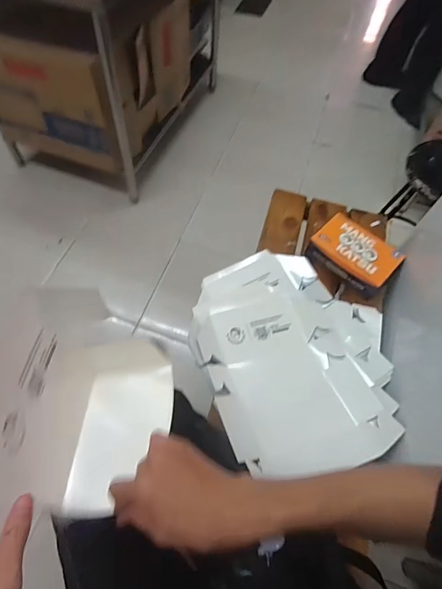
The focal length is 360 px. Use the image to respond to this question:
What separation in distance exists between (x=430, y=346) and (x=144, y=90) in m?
1.207

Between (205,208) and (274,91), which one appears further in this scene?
(274,91)

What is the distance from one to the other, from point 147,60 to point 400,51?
1.439 metres

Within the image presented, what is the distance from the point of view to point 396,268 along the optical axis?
803mm

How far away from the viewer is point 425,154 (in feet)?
3.646

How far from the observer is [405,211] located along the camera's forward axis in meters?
1.536

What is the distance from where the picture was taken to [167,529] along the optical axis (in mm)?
288

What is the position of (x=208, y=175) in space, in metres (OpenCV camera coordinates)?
(-0.067, -0.596, 1.743)

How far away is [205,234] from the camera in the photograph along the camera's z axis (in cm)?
148.5

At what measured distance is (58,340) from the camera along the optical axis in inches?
16.06

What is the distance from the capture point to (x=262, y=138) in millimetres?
1878

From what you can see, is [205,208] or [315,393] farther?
[205,208]

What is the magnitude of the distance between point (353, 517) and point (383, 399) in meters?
0.382

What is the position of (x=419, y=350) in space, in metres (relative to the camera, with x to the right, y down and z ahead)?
(0.375, 0.102, 0.725)

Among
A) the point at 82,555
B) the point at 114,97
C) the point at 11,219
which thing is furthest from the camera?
the point at 11,219

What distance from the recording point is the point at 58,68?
987 mm

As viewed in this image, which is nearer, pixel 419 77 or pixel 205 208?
pixel 205 208

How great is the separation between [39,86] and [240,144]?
3.507 ft

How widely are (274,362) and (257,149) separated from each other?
1.470m

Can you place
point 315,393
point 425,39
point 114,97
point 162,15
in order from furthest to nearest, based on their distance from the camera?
point 425,39, point 162,15, point 114,97, point 315,393

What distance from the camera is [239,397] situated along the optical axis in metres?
0.668

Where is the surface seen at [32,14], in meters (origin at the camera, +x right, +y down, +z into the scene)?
(-0.651, -0.970, 1.120)

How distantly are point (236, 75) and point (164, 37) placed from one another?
31.23 inches
